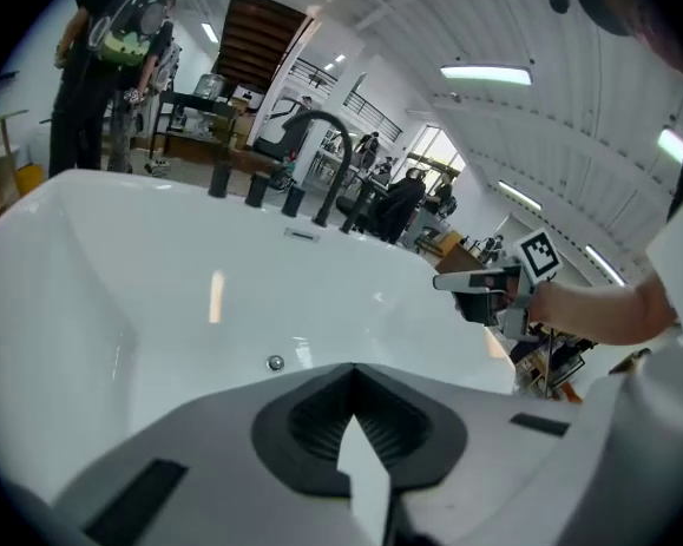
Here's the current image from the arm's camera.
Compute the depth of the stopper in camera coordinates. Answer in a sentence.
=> The z-distance from the camera to the stopper is 570 millimeters.
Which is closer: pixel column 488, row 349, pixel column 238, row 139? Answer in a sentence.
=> Of pixel column 488, row 349 and pixel column 238, row 139, the camera is closer to pixel column 488, row 349.
